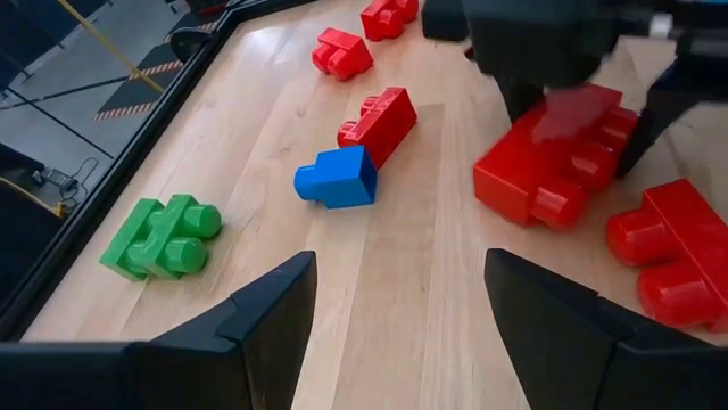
Operator: For the slowest grab of the studded green block near (155,248), should the gripper parked at the right or left edge of the picture be used?
Robot: Right
Operator: Suppose the image were accidentally flipped horizontally. Would the long red block near (342,57) then show up to the right or left of the studded green block near (155,248)?
Robot: Left
